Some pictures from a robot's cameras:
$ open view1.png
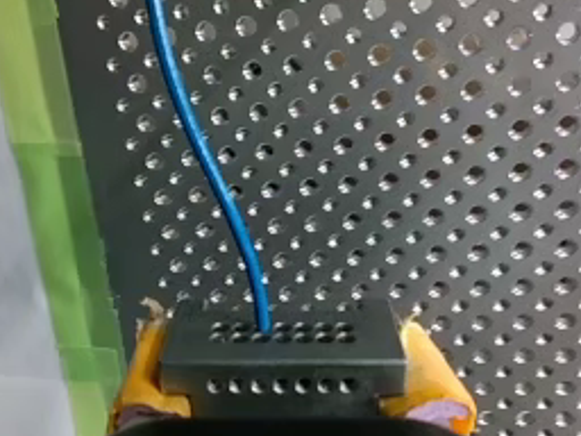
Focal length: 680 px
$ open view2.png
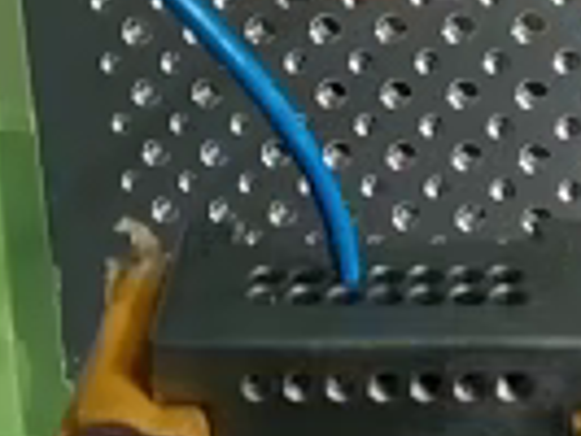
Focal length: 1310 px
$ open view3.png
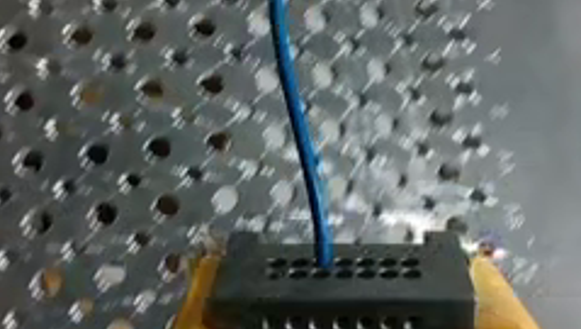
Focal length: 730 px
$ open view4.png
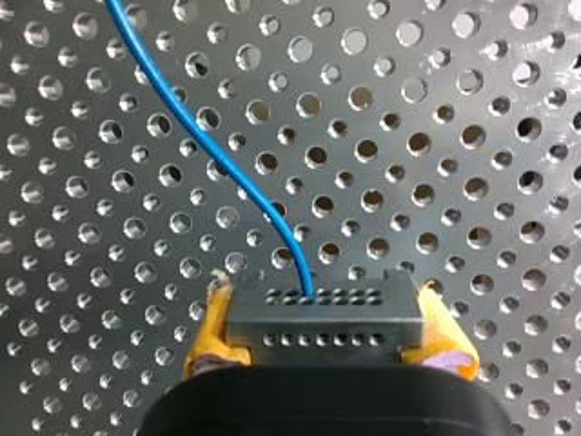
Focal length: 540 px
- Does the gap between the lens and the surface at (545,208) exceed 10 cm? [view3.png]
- yes
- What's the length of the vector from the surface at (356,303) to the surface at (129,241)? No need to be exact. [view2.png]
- about 31 cm
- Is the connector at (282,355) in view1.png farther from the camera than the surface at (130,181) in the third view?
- no
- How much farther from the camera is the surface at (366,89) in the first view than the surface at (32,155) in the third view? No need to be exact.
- 8 cm
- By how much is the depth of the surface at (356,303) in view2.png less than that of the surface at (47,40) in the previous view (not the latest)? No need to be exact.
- 12 cm
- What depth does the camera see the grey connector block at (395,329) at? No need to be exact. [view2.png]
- about 12 cm
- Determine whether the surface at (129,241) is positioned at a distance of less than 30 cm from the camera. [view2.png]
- no
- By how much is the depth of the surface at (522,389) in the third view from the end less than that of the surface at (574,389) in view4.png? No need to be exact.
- 11 cm
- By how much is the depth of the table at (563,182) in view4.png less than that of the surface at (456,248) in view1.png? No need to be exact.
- 14 cm
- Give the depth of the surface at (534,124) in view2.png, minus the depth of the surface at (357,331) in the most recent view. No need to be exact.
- 25 cm
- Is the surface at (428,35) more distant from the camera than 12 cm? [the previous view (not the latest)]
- yes
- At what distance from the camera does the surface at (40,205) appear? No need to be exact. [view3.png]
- about 24 cm
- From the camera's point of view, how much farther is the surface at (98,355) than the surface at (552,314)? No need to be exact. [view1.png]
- about 6 cm
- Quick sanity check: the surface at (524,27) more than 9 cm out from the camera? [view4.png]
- yes
